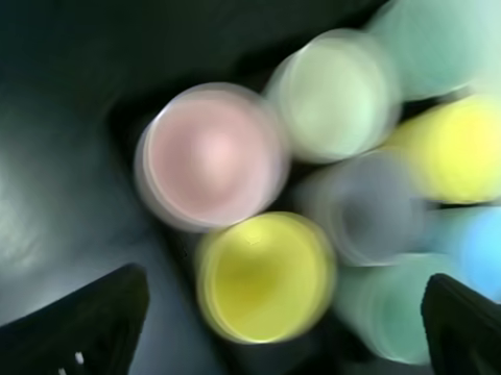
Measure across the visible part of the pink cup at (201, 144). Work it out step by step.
Actual size: about 8.5 cm
Opposite edges: (179, 94), (237, 222)
Size in pixels = sqrt((237 - 179)^2 + (222 - 94)^2) = 141 px
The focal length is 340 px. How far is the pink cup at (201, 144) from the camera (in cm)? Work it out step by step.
Distance from the camera = focal length * actual size / size in pixels = 340 * 8.5 / 141 = 20.5 cm
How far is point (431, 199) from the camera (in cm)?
30.2
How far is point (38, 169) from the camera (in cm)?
24.2
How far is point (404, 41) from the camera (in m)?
0.28
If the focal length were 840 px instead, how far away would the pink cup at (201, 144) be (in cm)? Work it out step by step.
Distance from the camera = focal length * actual size / size in pixels = 840 * 8.5 / 141 = 50.6 cm
